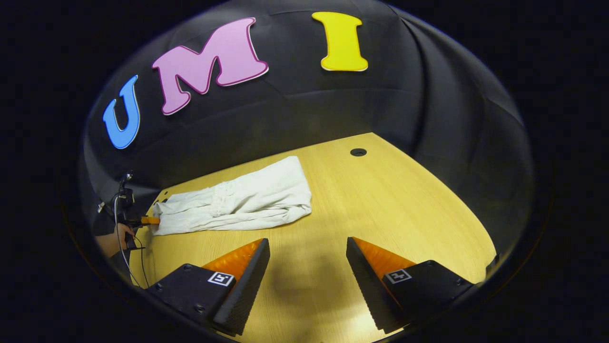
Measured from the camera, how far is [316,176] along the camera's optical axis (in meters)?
0.438

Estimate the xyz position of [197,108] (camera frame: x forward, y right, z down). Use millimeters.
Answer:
(351, -347, -244)

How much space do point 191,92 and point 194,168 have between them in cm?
35.2

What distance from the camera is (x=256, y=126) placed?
473 millimetres

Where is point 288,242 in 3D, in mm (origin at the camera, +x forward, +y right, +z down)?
(275, -33, 152)

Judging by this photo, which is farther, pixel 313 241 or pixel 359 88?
pixel 359 88

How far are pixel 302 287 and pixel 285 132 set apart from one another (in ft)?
1.685

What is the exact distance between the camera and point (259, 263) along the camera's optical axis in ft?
0.340

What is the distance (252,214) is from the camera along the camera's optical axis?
0.324m

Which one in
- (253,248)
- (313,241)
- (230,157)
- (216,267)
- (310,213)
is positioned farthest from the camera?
(230,157)

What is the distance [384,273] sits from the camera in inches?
2.86

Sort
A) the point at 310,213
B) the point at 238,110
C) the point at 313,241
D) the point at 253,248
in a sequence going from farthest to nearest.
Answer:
the point at 238,110 → the point at 310,213 → the point at 313,241 → the point at 253,248

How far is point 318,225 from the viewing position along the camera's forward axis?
0.298 m

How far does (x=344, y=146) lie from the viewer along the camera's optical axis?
0.556 meters

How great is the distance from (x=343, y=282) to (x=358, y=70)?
65.8 centimetres

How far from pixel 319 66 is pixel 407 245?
576 millimetres

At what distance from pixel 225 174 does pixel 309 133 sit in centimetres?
37.9

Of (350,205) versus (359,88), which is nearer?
(350,205)

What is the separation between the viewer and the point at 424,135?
49.0cm

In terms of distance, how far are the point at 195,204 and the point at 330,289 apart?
0.487 m

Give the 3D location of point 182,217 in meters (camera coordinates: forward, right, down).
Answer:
(0.370, -0.413, 0.161)

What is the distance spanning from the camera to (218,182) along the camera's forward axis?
51.4 centimetres

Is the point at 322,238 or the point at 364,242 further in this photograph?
the point at 322,238
